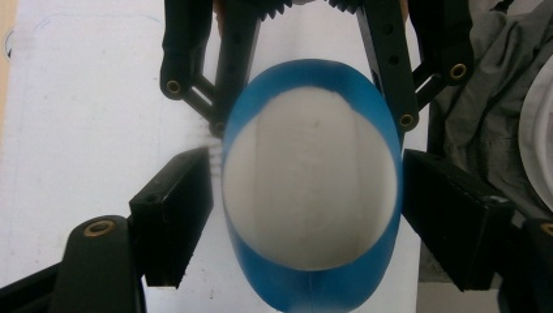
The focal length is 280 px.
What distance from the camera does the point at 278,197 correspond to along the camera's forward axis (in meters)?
0.061

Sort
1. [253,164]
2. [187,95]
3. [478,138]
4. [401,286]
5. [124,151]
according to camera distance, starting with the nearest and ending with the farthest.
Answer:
[253,164] < [187,95] < [401,286] < [124,151] < [478,138]

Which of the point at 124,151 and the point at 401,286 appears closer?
the point at 401,286

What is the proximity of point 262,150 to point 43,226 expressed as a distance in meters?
0.400

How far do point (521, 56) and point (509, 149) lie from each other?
0.124 m

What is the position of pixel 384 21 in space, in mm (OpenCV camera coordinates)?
(34, -43, 90)

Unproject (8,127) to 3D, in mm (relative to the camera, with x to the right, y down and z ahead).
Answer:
(-332, -37, 348)

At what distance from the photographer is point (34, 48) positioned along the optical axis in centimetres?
35.1

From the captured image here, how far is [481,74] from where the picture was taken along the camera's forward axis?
38.1 centimetres

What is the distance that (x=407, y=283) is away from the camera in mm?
300

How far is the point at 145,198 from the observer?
70 mm

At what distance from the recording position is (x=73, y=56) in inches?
13.61

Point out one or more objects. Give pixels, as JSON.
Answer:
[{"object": "bottle", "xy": [313, 290]}]

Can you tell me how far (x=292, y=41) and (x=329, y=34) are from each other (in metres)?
0.042

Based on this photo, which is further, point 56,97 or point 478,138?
point 478,138

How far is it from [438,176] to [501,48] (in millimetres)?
430

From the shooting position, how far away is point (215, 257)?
31.7 cm

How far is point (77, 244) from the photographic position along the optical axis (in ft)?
0.202
